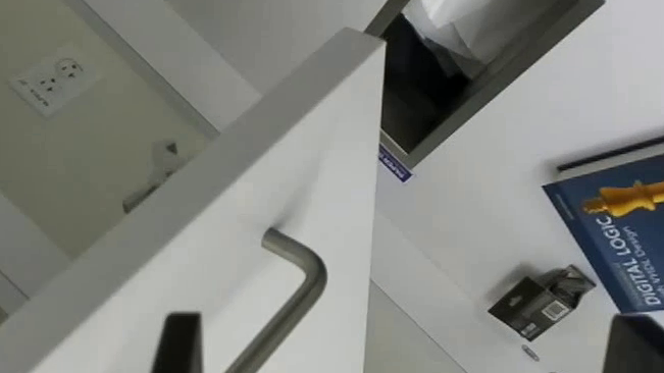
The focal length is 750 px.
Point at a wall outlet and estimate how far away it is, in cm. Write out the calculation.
Pixel: (60, 75)
Opposite edges: (26, 100), (86, 58)
Apparent size = sqrt((86 - 26)^2 + (100 - 58)^2) = 73 px
Real size: about 10.7 cm
Depth = focal length * real size / apparent size = 750 * 10.7 / 73 = 109.9 cm
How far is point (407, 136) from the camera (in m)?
1.008
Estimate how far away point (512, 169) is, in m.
0.901
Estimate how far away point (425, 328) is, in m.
1.083
